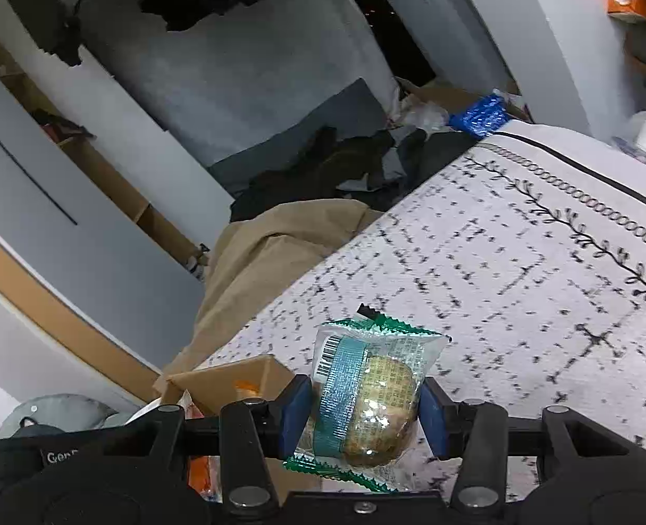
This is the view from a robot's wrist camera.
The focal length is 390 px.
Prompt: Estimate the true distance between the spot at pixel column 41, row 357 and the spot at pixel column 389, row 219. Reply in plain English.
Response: Estimated: 1.078 m.

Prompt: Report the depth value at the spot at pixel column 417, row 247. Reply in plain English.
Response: I'd estimate 0.424 m.

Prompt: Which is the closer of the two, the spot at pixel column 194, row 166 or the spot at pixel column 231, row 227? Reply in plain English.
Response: Looks like the spot at pixel column 231, row 227.

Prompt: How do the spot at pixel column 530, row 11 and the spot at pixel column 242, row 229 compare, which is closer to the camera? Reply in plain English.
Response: I'd say the spot at pixel column 530, row 11.

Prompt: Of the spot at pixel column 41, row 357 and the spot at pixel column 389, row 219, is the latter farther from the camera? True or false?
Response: false

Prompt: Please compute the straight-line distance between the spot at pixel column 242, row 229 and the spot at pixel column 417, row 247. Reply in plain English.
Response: About 0.740 m.

